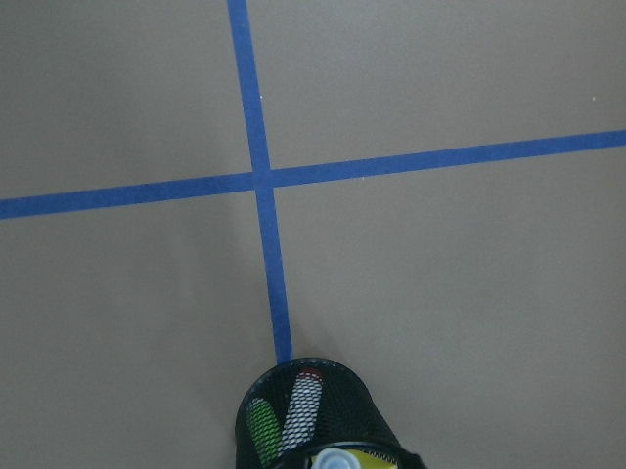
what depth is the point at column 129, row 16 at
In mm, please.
234
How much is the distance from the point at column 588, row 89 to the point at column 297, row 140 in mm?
183
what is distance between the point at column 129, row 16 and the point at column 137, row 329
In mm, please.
166
